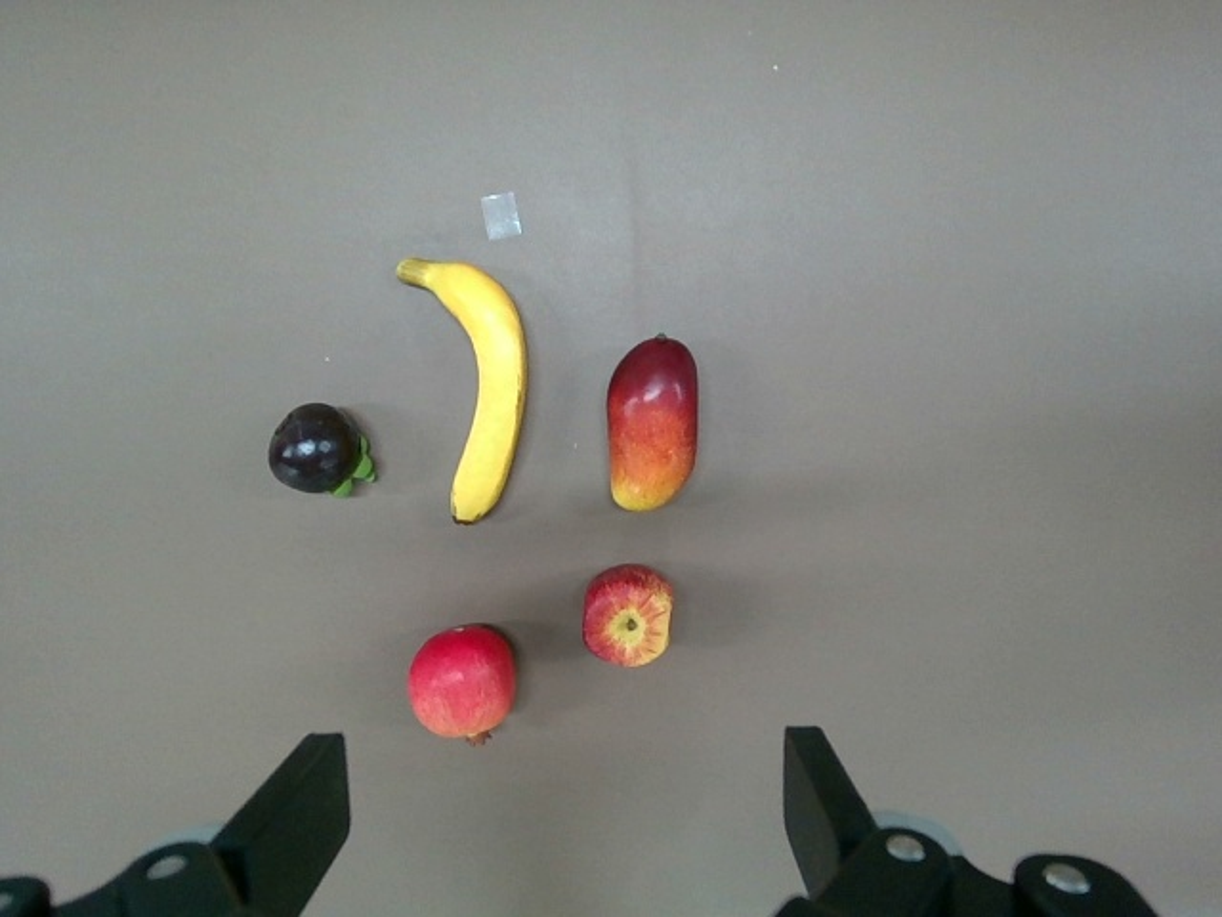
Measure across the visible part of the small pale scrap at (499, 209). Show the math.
Real size ≈ 3.1 cm
Endpoints: (496, 193), (505, 238)
Apparent size = √((505 − 496)² + (238 − 193)²) = 46 px
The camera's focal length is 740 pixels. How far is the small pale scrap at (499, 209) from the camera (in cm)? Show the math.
Depth = focal length × real size ÷ apparent size = 740 × 3.1 ÷ 46 = 49.9 cm
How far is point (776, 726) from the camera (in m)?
0.590
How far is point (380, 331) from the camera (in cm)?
53.4
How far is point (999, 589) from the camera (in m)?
0.570
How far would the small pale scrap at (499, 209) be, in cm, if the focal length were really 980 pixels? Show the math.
Depth = focal length × real size ÷ apparent size = 980 × 3.1 ÷ 46 = 66.0 cm
